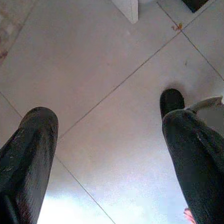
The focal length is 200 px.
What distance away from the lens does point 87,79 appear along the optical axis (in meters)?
0.643

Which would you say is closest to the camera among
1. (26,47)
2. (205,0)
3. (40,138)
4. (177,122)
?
(40,138)

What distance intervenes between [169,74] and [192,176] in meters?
0.568

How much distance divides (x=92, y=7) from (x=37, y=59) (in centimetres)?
24.2

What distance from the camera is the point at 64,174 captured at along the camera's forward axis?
72.8 cm

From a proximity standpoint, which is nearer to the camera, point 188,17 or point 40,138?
point 40,138

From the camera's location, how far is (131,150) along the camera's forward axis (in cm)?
67.4

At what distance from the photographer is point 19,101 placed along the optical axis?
27.10 inches

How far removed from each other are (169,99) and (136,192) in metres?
0.338

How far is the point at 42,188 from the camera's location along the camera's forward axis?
0.253 feet

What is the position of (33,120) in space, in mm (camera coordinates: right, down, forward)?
(-33, 3, 82)

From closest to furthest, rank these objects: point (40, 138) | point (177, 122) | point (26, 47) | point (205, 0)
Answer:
point (40, 138) < point (177, 122) < point (205, 0) < point (26, 47)

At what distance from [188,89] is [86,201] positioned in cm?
52.6

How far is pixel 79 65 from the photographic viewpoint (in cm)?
63.7

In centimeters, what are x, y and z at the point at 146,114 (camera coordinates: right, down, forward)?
(10.6, 0.7, 64.4)

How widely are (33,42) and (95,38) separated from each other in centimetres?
21.1

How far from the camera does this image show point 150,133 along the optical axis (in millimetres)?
653

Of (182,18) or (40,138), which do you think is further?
(182,18)

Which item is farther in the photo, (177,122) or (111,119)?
(111,119)

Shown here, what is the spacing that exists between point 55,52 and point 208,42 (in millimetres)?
459

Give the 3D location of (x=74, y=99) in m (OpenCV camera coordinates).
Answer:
(-0.124, -0.041, 0.662)

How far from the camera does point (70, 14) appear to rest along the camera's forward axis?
2.007ft

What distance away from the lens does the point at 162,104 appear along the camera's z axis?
0.619 m
